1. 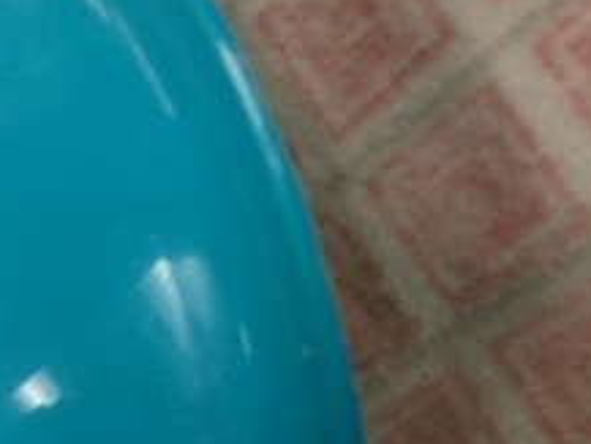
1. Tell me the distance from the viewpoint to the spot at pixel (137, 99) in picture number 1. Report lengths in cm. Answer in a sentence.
That's 9.7 cm.
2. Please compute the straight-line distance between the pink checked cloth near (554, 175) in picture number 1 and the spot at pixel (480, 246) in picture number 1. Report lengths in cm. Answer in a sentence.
It's about 1.1 cm.
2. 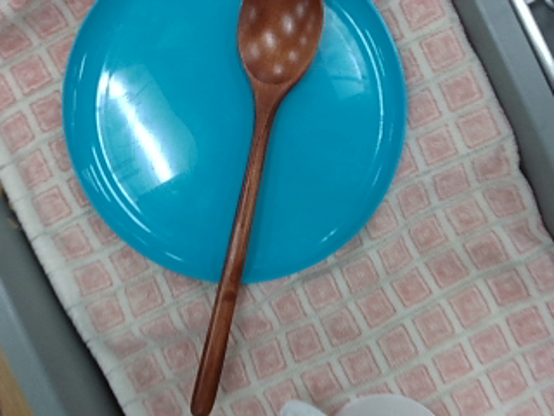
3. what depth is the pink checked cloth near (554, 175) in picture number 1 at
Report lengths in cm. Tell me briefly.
Somewhere near 8.4 cm.
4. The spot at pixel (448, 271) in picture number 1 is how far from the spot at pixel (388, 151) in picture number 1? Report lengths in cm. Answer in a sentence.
That's roughly 1.5 cm.
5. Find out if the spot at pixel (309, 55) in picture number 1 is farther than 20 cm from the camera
No.
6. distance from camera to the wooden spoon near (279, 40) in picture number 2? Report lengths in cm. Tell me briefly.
Maybe 25.6 cm.
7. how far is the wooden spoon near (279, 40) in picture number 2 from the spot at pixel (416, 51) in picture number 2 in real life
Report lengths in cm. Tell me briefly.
About 7.3 cm.
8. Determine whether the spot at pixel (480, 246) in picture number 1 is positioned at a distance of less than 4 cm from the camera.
No.
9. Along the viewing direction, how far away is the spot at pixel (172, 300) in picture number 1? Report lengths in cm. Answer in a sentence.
It's 9.8 cm away.
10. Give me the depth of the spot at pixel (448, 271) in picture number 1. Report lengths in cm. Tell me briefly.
Around 9.0 cm.
